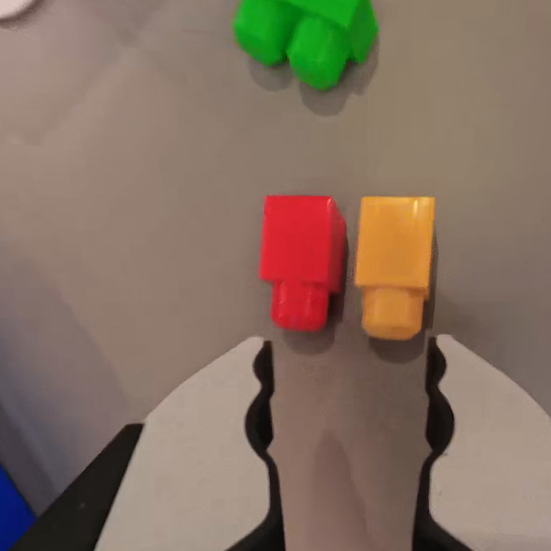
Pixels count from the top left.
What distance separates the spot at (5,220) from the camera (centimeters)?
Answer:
About 30.6 centimeters.
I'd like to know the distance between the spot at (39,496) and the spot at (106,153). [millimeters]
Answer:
Roughly 197 millimeters.
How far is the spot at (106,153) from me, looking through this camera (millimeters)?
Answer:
Estimated at 291 millimeters.
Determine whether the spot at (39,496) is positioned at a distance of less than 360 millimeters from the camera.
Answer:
Yes
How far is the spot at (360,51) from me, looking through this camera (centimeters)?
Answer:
Its depth is about 24.0 centimeters.
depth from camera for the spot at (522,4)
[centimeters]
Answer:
The depth is 22.4 centimeters.
